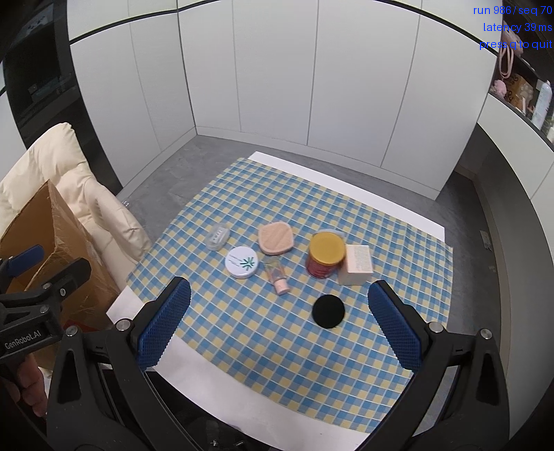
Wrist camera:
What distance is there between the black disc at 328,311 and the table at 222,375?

Roughly 7in.

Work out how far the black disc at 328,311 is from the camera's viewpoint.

Roughly 12in.

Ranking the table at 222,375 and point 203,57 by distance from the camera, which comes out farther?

Point 203,57, by depth.

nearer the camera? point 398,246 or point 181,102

Point 398,246 is nearer the lens.

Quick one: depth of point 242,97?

Depth: 45in.

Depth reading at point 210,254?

15in, roughly.

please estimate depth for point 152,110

It's 41in away.

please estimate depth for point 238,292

Depth: 13in.

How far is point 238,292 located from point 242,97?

The distance is about 48in.

